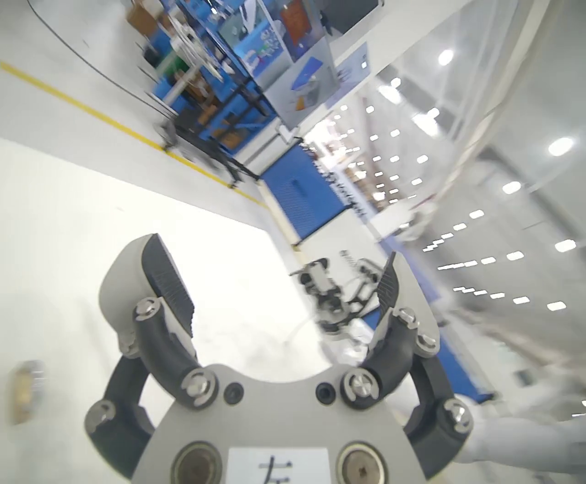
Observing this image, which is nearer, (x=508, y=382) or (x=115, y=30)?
(x=115, y=30)

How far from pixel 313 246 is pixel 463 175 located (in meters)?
3.587

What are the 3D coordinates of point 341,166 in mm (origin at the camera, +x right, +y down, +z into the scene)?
(1534, -2013, 5812)

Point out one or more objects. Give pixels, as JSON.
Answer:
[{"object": "lock", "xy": [24, 391]}]

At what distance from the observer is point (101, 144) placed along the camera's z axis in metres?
1.335

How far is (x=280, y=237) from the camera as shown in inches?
127.57

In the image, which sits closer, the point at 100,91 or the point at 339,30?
the point at 100,91

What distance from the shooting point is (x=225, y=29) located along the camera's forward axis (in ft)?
5.948

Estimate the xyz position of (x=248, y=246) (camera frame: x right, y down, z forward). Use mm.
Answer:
(-111, 13, 677)

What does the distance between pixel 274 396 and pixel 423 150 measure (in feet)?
19.086

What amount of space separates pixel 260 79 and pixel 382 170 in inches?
173.22

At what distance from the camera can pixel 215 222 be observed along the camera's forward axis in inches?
23.44

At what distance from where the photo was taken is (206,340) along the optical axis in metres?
0.363

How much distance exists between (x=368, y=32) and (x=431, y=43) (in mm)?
1516

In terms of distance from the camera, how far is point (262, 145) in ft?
10.713

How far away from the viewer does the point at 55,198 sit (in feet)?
0.916

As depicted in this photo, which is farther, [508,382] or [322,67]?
[508,382]

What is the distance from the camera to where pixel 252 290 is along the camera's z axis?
22.00 inches
